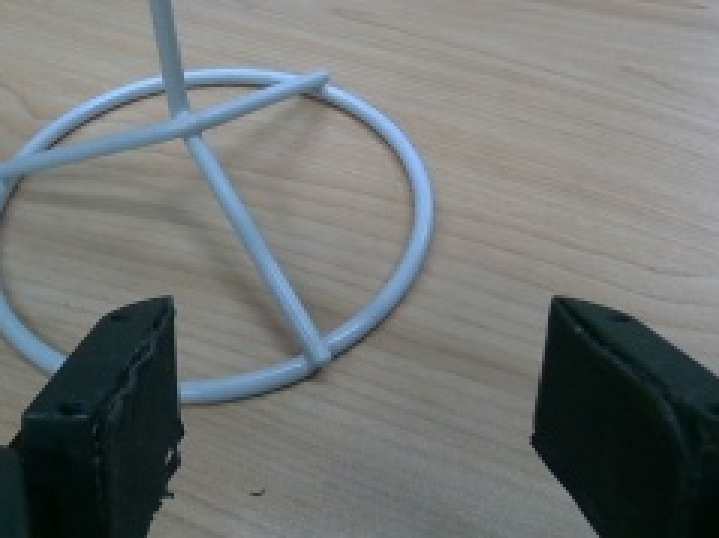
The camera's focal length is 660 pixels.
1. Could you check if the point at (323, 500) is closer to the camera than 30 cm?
yes
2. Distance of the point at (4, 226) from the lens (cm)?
Close to 19.0 cm.
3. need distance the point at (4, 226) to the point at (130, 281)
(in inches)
~1.9 in
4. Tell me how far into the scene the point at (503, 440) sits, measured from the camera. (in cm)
It's about 15.2 cm away.
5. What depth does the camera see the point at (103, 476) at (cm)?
Close to 6.5 cm.
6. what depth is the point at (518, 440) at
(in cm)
The camera is 15.3 cm from the point at (518, 440).
